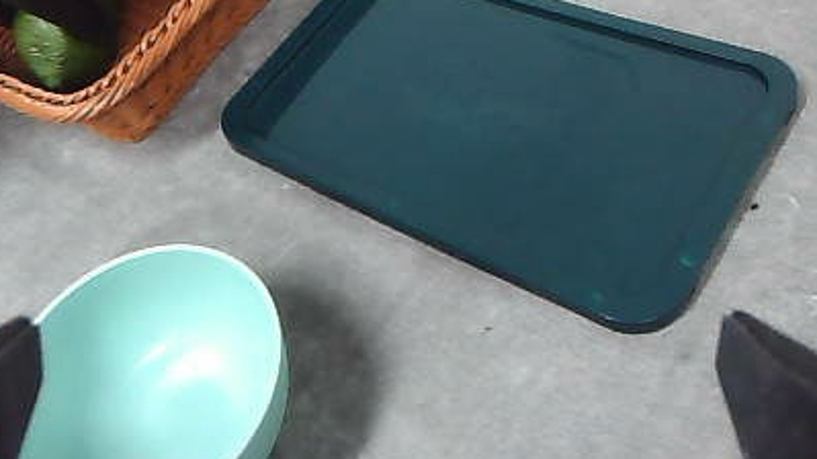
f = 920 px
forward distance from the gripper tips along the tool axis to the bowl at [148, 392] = 235 mm
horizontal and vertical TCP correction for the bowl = 102 mm to the left / 188 mm down
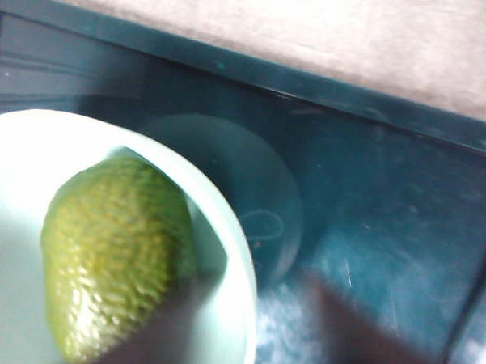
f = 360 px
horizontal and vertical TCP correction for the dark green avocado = 43 mm to the left / 15 mm up
